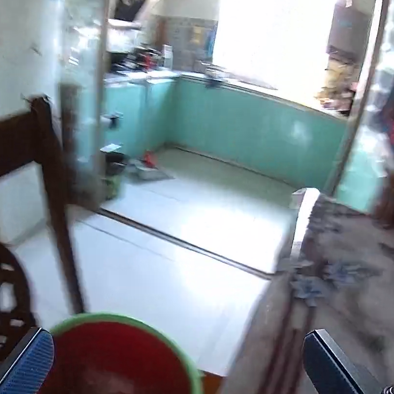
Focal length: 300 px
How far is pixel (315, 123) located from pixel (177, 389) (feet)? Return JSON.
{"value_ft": 8.2}
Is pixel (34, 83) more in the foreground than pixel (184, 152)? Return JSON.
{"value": true}
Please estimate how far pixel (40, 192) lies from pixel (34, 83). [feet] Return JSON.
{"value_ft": 2.1}
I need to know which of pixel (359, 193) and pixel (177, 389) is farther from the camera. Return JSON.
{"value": "pixel (359, 193)"}
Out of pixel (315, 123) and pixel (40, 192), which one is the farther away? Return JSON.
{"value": "pixel (315, 123)"}
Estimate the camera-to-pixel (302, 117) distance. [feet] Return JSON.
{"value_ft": 8.0}
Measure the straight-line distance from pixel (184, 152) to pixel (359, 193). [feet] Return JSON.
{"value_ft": 6.6}
